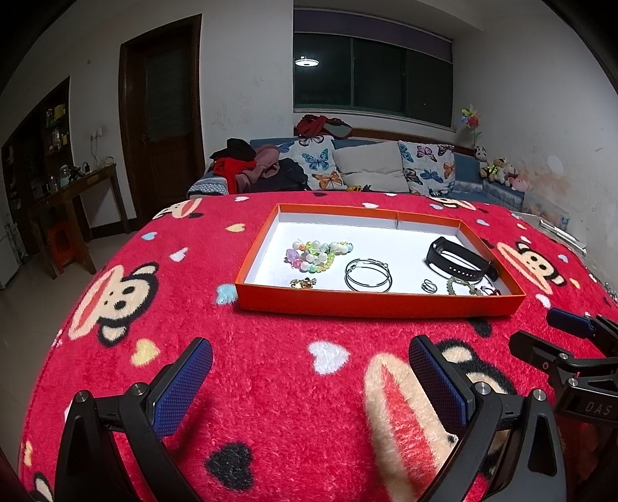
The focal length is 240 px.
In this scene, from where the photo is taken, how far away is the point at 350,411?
13.4 centimetres

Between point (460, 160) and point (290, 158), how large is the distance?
5.353 feet

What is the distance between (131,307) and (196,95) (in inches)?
81.14

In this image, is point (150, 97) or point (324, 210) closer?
point (324, 210)

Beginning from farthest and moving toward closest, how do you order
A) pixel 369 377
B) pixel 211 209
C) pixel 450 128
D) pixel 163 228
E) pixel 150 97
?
pixel 450 128 → pixel 150 97 → pixel 211 209 → pixel 163 228 → pixel 369 377

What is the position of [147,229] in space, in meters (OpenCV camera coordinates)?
(-0.303, -0.073, 0.365)

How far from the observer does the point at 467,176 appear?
182.7cm

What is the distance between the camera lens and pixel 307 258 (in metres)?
0.27

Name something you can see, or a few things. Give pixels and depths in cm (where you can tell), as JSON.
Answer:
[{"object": "green bead bracelet", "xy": [464, 288]}, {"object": "orange tray", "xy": [379, 305], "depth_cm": 19.1}, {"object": "side table", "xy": [73, 193]}, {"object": "small gold charm", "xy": [303, 283]}, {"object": "pastel bead bracelet", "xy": [317, 253]}, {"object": "blanket", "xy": [270, 367], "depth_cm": 16.3}]

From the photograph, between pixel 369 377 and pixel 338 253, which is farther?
pixel 338 253

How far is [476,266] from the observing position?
0.27 metres

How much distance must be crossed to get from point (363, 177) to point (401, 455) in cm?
179.6

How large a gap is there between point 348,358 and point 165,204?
253.8 cm

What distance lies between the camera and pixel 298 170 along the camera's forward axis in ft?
4.82

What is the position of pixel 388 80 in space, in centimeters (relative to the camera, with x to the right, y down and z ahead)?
(91.7, -219.9, 200.4)

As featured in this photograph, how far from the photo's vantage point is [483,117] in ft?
5.46

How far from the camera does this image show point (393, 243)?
1.014ft

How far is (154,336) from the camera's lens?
178 mm
